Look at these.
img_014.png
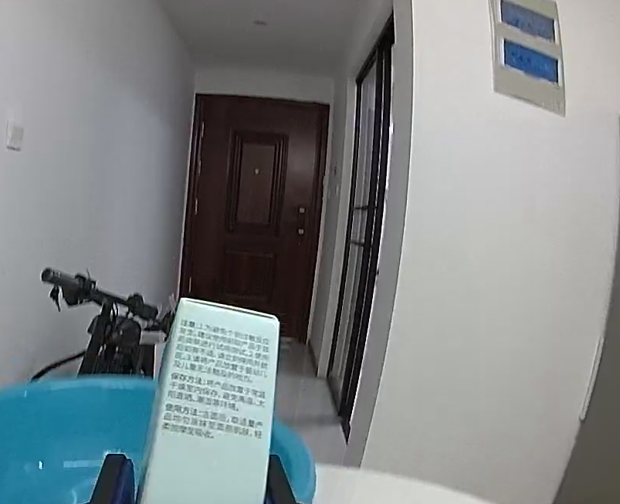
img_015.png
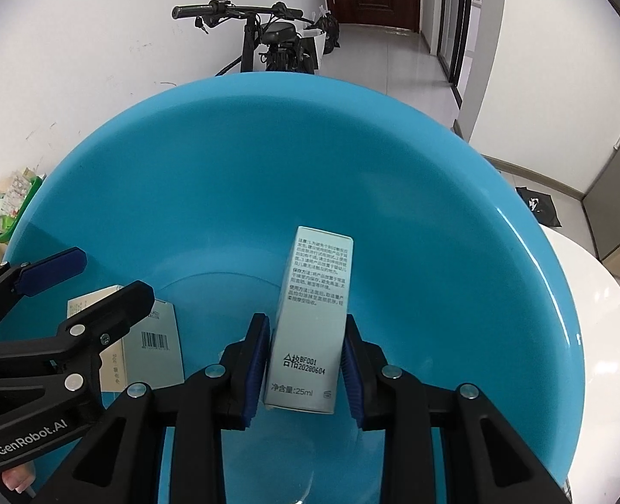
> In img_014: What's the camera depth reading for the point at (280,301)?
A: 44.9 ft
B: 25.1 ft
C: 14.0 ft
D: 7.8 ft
C: 14.0 ft
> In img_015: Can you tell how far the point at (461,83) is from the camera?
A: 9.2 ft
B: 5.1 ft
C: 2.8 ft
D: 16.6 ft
B: 5.1 ft
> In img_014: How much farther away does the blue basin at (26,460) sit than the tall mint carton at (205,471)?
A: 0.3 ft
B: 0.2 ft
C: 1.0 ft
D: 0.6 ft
C: 1.0 ft
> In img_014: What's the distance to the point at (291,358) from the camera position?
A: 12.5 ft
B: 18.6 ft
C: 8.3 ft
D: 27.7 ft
A: 12.5 ft
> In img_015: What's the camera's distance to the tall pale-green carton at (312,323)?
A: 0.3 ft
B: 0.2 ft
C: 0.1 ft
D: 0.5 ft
A: 0.3 ft
